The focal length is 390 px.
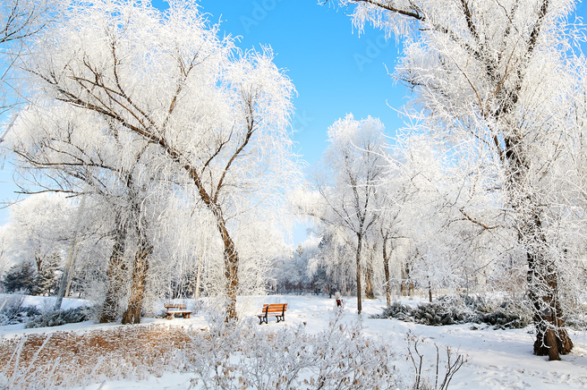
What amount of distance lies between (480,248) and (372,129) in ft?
45.8

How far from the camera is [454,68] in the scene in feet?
21.6

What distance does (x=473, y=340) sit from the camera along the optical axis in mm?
9022

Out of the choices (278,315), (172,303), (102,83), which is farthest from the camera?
(172,303)

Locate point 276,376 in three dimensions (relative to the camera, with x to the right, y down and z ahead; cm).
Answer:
(-12, 156, 360)

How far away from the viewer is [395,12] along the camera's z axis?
7003 mm

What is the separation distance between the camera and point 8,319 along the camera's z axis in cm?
1614

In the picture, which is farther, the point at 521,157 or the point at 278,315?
the point at 278,315

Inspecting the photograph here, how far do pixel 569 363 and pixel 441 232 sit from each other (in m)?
3.00

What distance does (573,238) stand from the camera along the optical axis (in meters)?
4.83

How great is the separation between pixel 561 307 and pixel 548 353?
151cm

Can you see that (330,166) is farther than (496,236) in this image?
Yes

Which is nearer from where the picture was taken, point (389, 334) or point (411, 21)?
point (411, 21)

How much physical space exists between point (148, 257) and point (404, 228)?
10.7 meters

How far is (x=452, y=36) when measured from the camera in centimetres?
640

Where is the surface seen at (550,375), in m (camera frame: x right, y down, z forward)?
(3.80, 2.64, 5.53)

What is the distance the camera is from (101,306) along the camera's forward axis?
48.8 ft

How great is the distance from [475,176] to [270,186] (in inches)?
254

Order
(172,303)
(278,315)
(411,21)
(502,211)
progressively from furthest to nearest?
(172,303) → (278,315) → (411,21) → (502,211)

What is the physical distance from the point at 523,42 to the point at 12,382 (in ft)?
24.3

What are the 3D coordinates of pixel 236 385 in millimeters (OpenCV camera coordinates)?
(-677, 2384, 5315)

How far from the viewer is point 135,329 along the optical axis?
11.9m

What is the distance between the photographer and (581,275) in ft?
17.1
